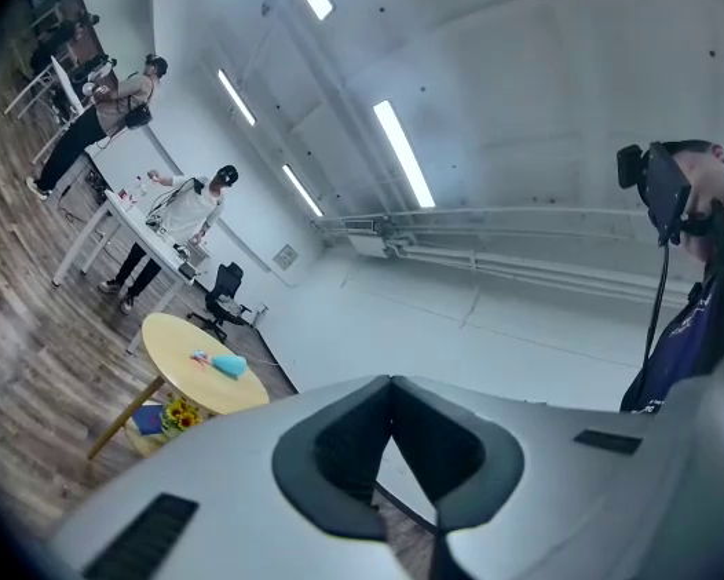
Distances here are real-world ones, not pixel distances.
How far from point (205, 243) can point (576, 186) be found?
8346 mm

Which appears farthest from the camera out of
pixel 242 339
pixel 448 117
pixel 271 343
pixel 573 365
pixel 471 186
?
pixel 271 343

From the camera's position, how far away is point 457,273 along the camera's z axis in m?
3.754

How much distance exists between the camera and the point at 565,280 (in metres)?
1.975

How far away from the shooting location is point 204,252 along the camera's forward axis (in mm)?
4951

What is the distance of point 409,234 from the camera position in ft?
13.448

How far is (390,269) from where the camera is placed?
495.1 centimetres

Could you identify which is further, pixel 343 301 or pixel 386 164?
pixel 343 301

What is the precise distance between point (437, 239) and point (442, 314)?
180.8cm

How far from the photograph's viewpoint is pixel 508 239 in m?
3.252

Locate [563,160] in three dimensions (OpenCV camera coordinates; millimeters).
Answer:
(2814, -1801, 1775)

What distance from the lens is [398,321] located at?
12.771 ft

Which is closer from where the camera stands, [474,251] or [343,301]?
[474,251]

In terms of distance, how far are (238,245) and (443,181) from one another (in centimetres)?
587.6

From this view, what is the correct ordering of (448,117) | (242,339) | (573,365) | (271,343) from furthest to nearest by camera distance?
(271,343) → (242,339) → (448,117) → (573,365)

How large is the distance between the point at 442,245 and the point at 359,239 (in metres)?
2.041

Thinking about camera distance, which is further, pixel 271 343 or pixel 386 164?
pixel 271 343

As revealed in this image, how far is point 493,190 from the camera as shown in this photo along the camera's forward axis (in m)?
2.902

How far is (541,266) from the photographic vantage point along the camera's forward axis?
2.159 m

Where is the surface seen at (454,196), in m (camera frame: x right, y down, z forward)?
(1.757, -1.794, 3.475)

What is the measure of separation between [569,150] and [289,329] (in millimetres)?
6925

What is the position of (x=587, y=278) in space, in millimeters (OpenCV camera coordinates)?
(2859, -63, 1765)

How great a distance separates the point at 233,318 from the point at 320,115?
4366mm
